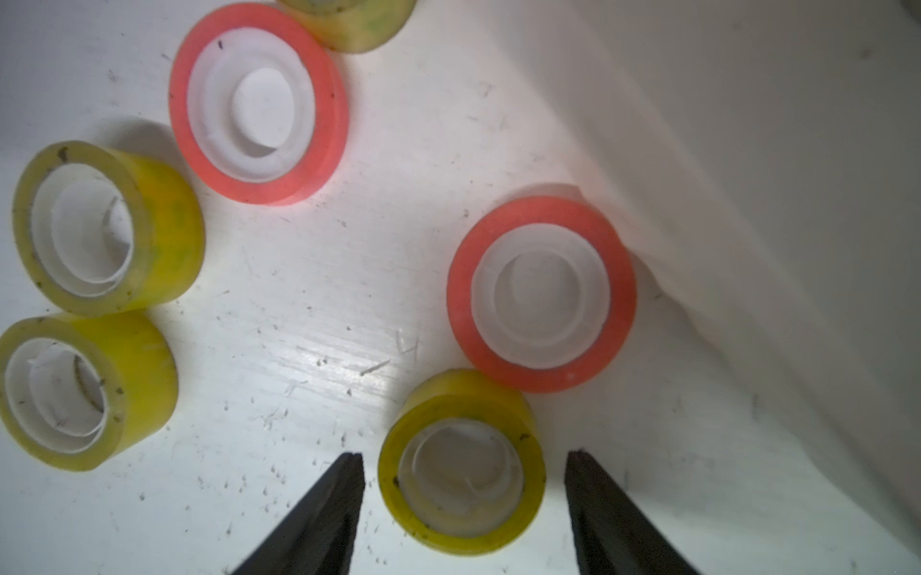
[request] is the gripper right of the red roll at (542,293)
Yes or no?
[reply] no
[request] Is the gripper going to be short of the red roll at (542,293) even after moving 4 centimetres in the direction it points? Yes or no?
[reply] no
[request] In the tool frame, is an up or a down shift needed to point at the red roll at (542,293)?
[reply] up
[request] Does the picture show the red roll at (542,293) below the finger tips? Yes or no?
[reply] no
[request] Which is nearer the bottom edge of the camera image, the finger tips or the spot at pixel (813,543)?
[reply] the spot at pixel (813,543)
